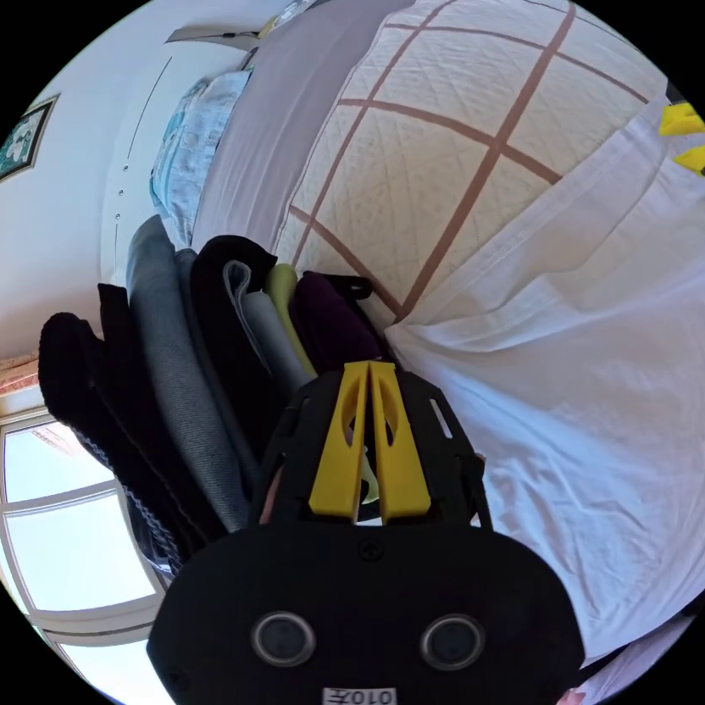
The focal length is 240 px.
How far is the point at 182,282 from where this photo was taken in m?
0.14

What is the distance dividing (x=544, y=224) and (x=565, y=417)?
0.407ft

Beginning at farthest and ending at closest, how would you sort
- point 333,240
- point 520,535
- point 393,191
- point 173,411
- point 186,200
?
point 186,200 > point 333,240 > point 393,191 > point 520,535 > point 173,411

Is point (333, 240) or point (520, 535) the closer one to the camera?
point (520, 535)

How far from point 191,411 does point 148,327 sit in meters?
0.06

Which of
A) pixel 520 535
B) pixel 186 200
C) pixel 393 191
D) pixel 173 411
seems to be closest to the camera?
pixel 173 411

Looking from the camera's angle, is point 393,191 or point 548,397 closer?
point 548,397

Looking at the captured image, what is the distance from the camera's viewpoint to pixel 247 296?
18.1cm

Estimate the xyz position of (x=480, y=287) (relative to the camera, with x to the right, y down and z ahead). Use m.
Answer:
(0.090, -0.047, 0.150)

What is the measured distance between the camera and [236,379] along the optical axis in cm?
12.4

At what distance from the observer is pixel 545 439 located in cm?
11.0

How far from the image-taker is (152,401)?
3.54 inches

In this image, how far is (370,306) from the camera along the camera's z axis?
219 millimetres

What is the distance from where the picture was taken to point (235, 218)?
42.0cm

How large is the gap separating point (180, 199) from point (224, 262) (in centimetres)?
84.7

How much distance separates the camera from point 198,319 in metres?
0.13

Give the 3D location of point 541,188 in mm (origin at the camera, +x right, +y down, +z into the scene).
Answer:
(126, -114, 106)

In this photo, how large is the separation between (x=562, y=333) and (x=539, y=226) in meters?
0.07

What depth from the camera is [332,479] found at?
6.6 centimetres

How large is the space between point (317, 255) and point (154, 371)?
21.2cm

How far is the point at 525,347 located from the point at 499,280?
0.05 meters

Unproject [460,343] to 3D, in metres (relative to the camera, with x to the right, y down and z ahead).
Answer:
(0.077, -0.007, 0.158)

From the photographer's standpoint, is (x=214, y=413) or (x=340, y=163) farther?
(x=340, y=163)
